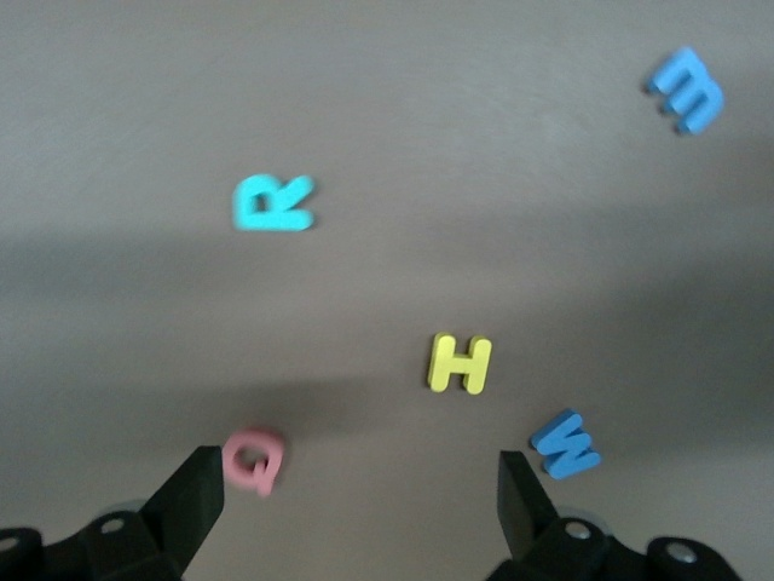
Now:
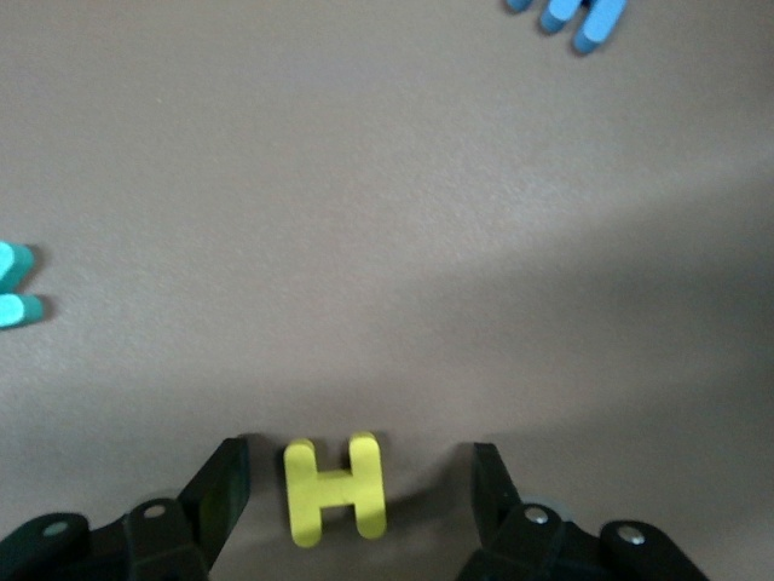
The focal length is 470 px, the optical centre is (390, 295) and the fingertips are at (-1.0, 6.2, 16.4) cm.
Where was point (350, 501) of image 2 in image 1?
[467, 372]
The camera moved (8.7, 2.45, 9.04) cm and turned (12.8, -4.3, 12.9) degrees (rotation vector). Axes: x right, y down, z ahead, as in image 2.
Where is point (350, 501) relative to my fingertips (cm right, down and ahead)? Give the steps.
Match in image 1: (467, 372)
Lens distortion: small
Corrected for the turn = (467, 372) rotated by (-12.8, 4.3, -12.9) degrees = (538, 462)
Parallax in x = 538 − 350 = 188 px
Pixels from centre = 538 − 390 = 148 px
Depth = (focal length × move right − pixels from centre × move ahead) ÷ parallax = (470 × 8.7 − 148 × 9.04) ÷ 188 = (4089 − 1337.92) ÷ 188 = 2751.08 ÷ 188 = 14.6 cm
Right of the camera = (x − centre x) × depth ÷ focal length = (350 − 390) × 14.6 ÷ 470 = -1.2 cm
Down from the camera = (y − centre y) × depth ÷ focal length = (501 − 295) × 14.6 ÷ 470 = 6.4 cm
From the fingertips = (right, down, depth) − fingertips = (-1.2, 6.4, 14.6) − (-1.0, 6.2, 16.4) = (-0.2, 0.2, -1.8) cm
If I closed now, would that point be between the fingertips? yes
